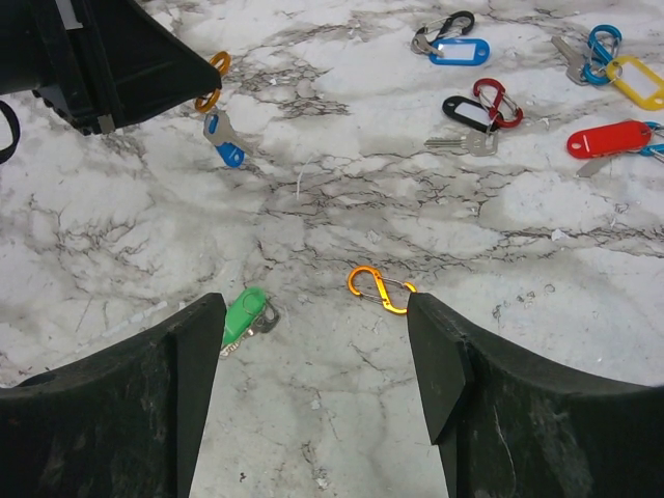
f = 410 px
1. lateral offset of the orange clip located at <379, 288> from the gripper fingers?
Right: 3.9 centimeters.
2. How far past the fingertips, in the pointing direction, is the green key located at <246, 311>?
7.6 centimeters.
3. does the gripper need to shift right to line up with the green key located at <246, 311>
No.
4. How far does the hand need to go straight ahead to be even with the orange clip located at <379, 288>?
7.6 centimeters.
